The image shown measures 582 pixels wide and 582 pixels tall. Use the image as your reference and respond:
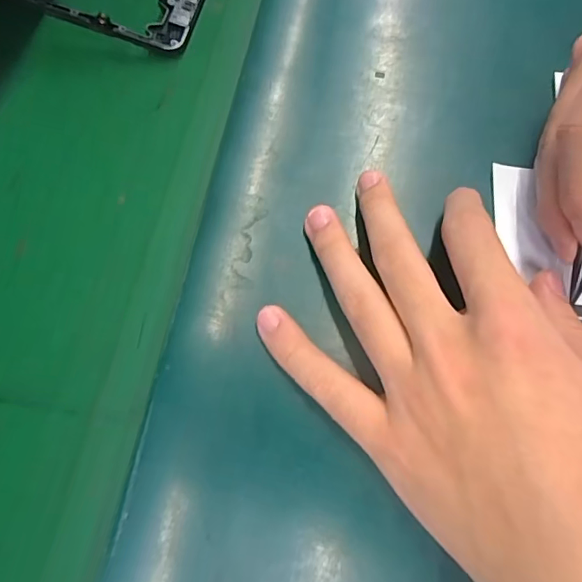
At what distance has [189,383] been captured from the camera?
20.7cm

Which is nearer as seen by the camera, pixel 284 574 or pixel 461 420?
pixel 461 420

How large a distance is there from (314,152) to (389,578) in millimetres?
175

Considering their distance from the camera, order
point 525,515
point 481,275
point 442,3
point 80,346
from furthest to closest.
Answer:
point 442,3 > point 80,346 > point 481,275 > point 525,515

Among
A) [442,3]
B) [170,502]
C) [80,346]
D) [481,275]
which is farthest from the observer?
[442,3]

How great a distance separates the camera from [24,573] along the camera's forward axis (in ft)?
0.661

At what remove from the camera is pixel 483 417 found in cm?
16.3

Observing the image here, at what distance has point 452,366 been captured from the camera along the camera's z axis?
6.70 inches

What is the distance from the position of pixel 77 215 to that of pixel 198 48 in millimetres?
115

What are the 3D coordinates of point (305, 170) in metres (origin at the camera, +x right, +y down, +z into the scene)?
(0.007, -0.060, 0.238)

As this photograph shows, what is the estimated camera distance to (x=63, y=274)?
0.241m

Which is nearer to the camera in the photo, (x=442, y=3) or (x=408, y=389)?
(x=408, y=389)

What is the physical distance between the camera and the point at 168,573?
191mm

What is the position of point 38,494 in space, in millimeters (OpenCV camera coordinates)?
(-96, 75, 210)

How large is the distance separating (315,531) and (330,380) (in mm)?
52

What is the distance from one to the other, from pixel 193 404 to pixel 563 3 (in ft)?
0.990

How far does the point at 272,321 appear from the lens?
0.208m

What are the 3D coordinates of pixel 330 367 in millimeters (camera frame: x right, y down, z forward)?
(15, 27, 197)

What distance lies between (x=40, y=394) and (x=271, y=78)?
0.605 feet

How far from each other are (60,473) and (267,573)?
87 millimetres

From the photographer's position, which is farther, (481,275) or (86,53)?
(86,53)

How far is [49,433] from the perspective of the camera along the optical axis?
0.711ft

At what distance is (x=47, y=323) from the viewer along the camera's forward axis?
23.4 centimetres
